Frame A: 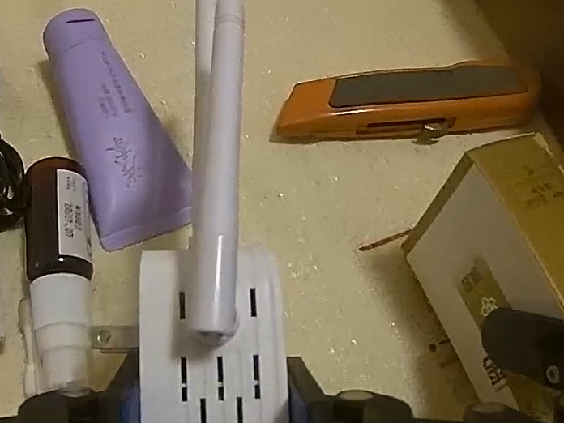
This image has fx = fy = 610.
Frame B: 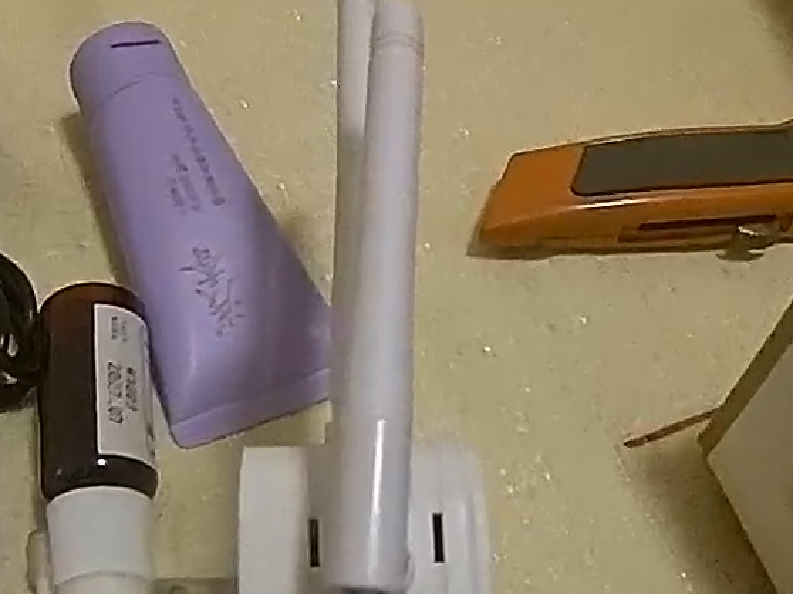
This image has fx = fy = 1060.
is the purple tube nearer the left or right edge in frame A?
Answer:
left
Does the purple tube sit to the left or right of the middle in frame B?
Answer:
left
